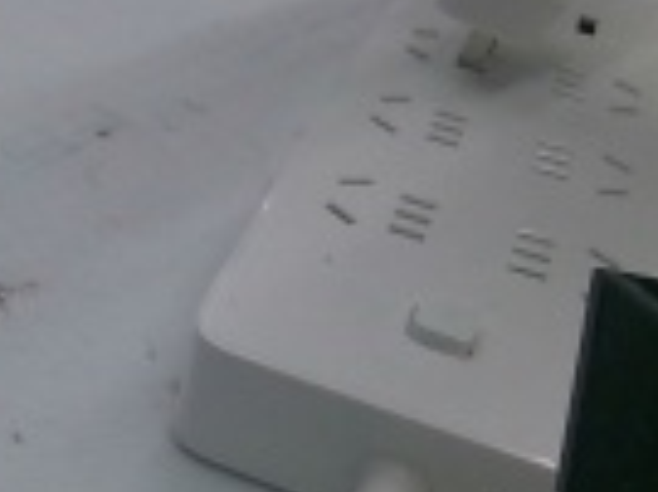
Q1. How far does the surface at column 519, row 119 lie from the point of view of this shot? (in cm)
A1. It's about 28.2 cm away.

Q2. Find the small white button and give the pixel.
A2. column 445, row 328

Q3. Quick sanity check: the surface at column 514, row 85 more than 12 cm out from the camera?
A3. yes

Q4. The strip @ column 460, row 265 — depth? (in cm)
A4. It's about 22.5 cm away.

